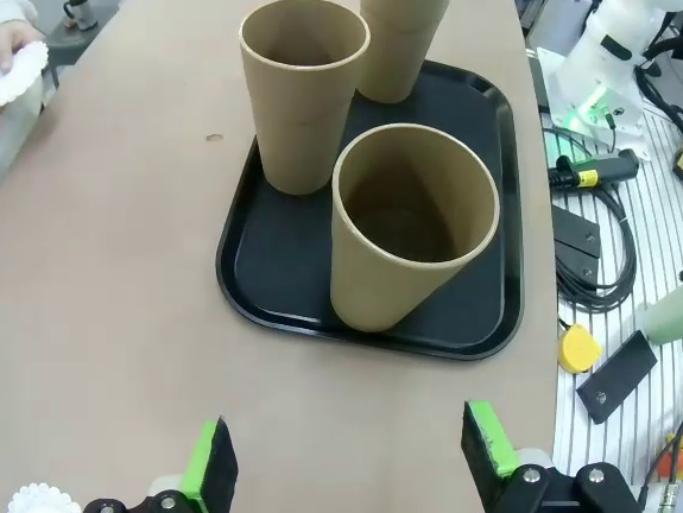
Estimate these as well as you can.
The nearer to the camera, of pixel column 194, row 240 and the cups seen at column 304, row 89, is the cups seen at column 304, row 89.
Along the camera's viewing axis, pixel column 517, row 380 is 336 mm out.
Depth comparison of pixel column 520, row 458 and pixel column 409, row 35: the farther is pixel column 409, row 35.
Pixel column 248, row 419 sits 303 mm from the camera.
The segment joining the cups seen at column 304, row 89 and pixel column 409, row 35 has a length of 163 mm.
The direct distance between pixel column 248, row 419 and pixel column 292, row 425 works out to 34 mm.
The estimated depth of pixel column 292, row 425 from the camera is 305 mm.
